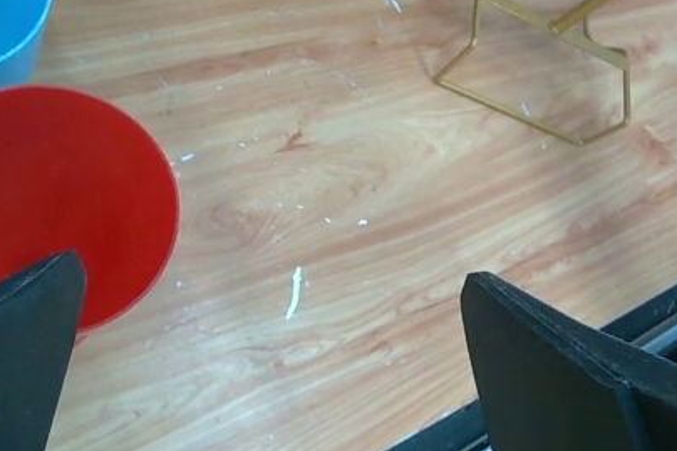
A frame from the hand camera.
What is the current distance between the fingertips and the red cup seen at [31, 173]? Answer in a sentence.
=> Distance is 14 cm.
